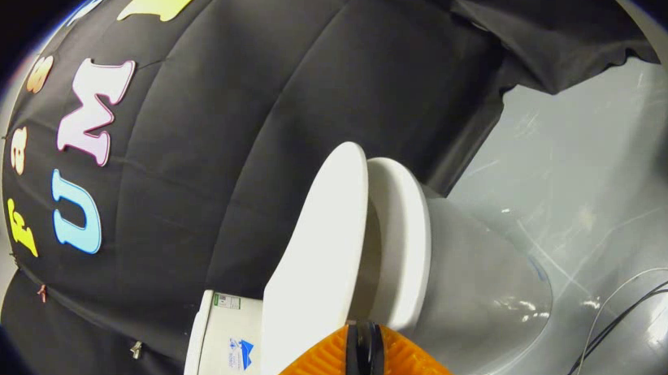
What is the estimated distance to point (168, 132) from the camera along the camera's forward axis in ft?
2.061

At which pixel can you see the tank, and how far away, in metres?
(227, 350), 0.410 metres

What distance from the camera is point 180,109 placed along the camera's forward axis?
24.14 inches

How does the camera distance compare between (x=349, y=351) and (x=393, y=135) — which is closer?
(x=349, y=351)

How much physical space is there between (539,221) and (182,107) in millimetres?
936

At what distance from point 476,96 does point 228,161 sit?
2.582 feet

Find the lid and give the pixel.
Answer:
[317, 244]

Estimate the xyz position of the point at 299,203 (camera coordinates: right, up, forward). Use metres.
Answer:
(-0.101, -0.051, 0.771)

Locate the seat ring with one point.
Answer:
(402, 236)

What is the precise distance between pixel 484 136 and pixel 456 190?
0.230 m

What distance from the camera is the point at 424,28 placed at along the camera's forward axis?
2.066ft

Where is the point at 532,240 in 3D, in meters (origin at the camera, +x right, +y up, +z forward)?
(0.430, -0.119, 0.451)

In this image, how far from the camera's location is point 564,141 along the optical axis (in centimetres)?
47.3

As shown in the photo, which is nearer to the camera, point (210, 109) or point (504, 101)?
point (210, 109)

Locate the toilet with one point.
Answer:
[479,285]

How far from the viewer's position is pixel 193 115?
0.628 metres

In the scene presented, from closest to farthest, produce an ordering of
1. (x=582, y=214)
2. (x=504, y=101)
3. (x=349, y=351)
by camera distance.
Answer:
(x=349, y=351)
(x=582, y=214)
(x=504, y=101)

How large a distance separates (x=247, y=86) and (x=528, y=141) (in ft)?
2.514

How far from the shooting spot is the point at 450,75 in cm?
69.9

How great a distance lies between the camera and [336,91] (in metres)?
0.673

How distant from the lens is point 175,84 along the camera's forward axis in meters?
0.581
